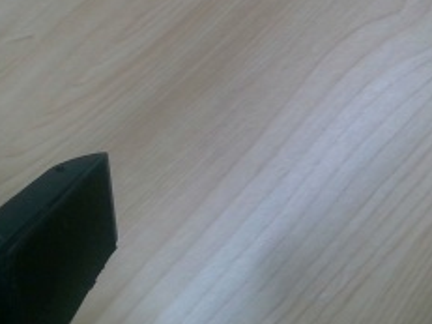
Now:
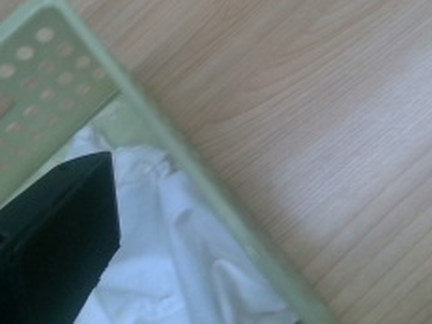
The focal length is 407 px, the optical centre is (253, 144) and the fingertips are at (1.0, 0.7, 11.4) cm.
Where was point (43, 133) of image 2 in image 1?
out of view
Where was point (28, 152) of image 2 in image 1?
out of view
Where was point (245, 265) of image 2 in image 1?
out of view
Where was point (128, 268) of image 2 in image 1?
out of view
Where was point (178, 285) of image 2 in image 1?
out of view
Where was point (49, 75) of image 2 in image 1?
out of view
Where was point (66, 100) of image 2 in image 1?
out of view
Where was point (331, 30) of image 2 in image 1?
[101, 81]
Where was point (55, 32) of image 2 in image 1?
out of view
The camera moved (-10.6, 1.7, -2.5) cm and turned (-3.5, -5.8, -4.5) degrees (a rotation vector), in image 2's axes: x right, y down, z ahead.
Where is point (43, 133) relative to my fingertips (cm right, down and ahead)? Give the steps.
Same point in image 1: out of view, so can't triangulate
Depth by eye ~ 26.9 cm
Right of the camera = (x - centre x) * depth / focal length = (43 - 253) * 26.9 / 407 = -13.9 cm
Down from the camera = (y - centre y) * depth / focal length = (133 - 144) * 26.9 / 407 = -0.7 cm
Offset = (right, down, depth) - fingertips = (-13.9, -0.7, 26.9) - (1.0, 0.7, 11.4) = (-14.9, -1.4, 15.5) cm
Between the fingers? no
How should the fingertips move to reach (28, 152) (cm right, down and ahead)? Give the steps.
Same point in image 1: out of view, so can't triangulate
Depth by eye ~ 27.1 cm
Right of the camera = (x - centre x) * depth / focal length = (28 - 253) * 27.1 / 407 = -15.0 cm
Down from the camera = (y - centre y) * depth / focal length = (152 - 144) * 27.1 / 407 = 0.5 cm
Offset = (right, down, depth) - fingertips = (-15.0, 0.5, 27.1) - (1.0, 0.7, 11.4) = (-16.0, -0.2, 15.7) cm
Between the fingers? no
